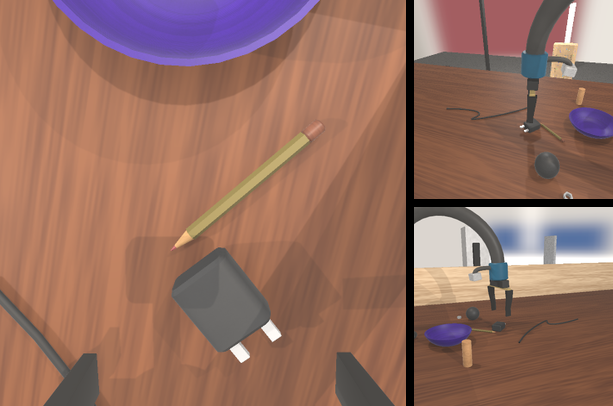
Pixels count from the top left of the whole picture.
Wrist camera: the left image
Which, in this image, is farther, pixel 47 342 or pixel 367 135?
pixel 47 342

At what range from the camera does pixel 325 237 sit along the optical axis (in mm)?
193

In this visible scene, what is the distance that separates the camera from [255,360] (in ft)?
0.679

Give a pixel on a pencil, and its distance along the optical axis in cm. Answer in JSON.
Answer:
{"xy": [252, 182], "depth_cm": 18.2}

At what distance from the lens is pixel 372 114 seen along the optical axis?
181 millimetres

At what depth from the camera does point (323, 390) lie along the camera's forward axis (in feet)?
0.682

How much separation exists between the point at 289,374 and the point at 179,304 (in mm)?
89

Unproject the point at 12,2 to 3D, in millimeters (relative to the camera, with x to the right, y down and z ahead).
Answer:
(-102, -108, 181)

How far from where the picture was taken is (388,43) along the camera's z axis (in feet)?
0.573

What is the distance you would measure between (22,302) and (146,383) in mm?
94

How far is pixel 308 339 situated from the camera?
20.3 centimetres

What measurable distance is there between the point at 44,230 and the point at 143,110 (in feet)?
0.303

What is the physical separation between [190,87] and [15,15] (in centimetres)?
10.2

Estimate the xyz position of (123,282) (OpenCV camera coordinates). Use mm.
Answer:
(-48, 48, 203)

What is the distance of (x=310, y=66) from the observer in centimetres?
17.8

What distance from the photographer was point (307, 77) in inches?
7.06

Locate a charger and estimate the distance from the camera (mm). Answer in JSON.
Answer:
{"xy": [223, 302], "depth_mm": 176}

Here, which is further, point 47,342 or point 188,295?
point 47,342
